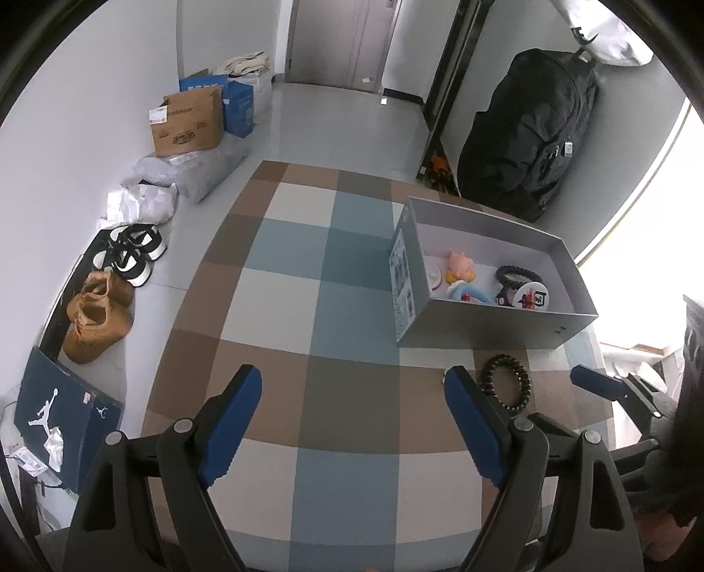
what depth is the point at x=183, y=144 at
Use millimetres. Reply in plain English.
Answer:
The z-distance from the camera to the point at x=183, y=144 is 738 mm.
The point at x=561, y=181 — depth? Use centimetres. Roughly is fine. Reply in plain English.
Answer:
The estimated depth of the point at x=561, y=181 from the camera is 40 cm.
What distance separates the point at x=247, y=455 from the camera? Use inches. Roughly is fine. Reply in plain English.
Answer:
The point at x=247, y=455 lies at roughly 5 in from the camera.
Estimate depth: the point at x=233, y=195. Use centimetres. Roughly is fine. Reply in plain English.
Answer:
The distance from the camera to the point at x=233, y=195 is 86 cm.
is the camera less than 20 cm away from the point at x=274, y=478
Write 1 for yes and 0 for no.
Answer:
1
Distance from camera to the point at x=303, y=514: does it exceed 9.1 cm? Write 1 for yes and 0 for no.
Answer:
1
